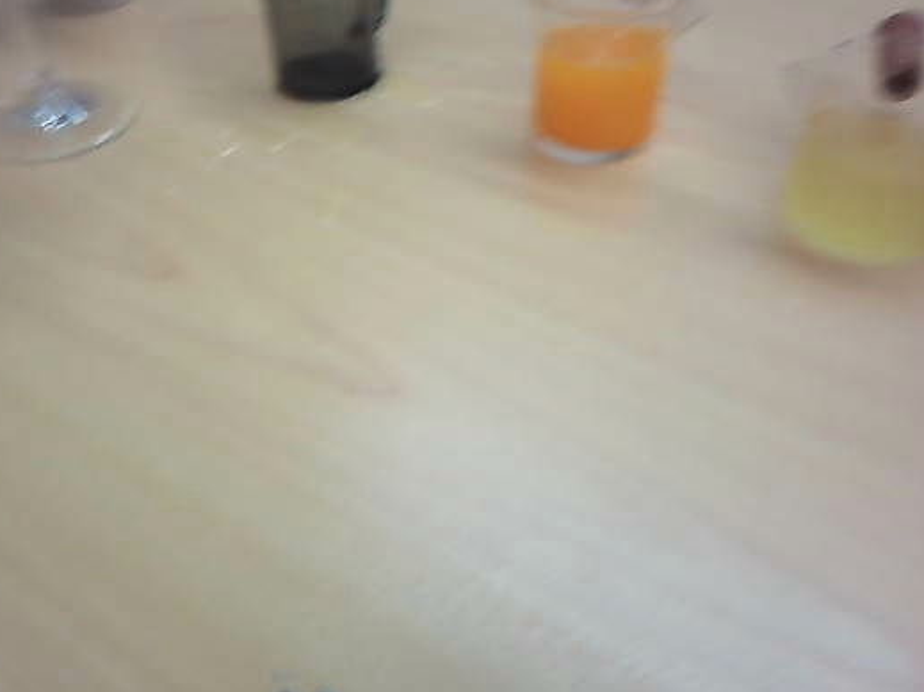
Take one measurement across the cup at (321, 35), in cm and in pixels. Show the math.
Physical size ≈ 4.7 cm
Edge pixels: (271, 35), (374, 35)
Size in pixels = 374 - 271 = 103 px
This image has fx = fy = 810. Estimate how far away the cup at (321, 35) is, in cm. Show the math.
Depth = focal length · physical size / size in pixels = 810 · 4.7 / 103 = 37.0 cm
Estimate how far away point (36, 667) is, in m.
0.191
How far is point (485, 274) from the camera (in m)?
0.284
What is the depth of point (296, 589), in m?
0.201
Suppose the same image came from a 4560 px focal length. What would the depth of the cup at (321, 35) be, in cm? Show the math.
Depth = focal length · physical size / size in pixels = 4560 · 4.7 / 103 = 208.1 cm
